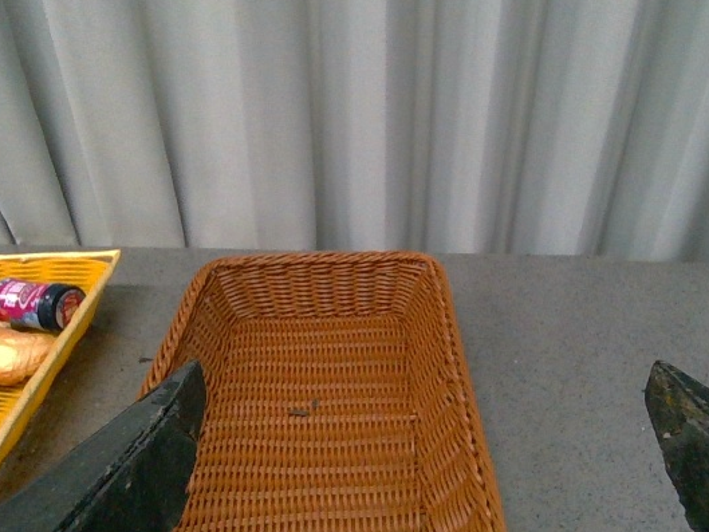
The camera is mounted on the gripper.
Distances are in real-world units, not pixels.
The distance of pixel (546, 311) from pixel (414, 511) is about 30 centimeters.
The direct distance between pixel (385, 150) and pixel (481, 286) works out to 20 centimeters.
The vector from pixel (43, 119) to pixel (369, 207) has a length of 40 centimeters.
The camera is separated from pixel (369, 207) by 67 centimeters.
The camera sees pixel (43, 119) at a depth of 64 centimeters.
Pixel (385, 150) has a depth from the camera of 62 centimeters.
